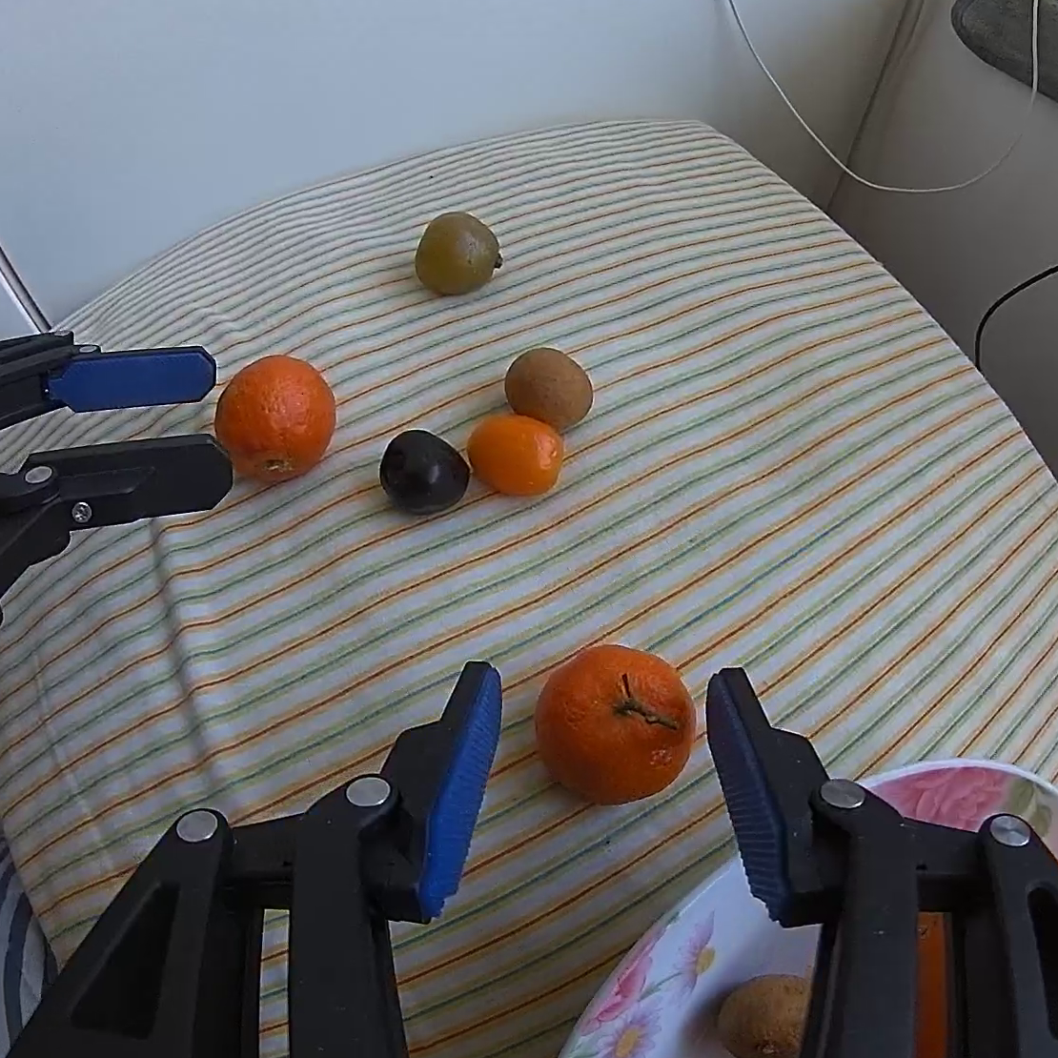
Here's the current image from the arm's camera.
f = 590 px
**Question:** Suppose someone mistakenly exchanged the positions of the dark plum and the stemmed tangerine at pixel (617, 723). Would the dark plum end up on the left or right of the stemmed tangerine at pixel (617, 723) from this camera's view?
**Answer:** Right.

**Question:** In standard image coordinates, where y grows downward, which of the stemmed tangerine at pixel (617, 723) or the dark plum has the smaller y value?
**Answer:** The dark plum.

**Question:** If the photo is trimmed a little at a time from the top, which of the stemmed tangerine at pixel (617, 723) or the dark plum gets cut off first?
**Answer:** The dark plum.

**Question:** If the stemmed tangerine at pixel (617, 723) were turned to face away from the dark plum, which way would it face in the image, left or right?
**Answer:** Right.

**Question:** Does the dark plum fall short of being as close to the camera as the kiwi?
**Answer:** Yes.

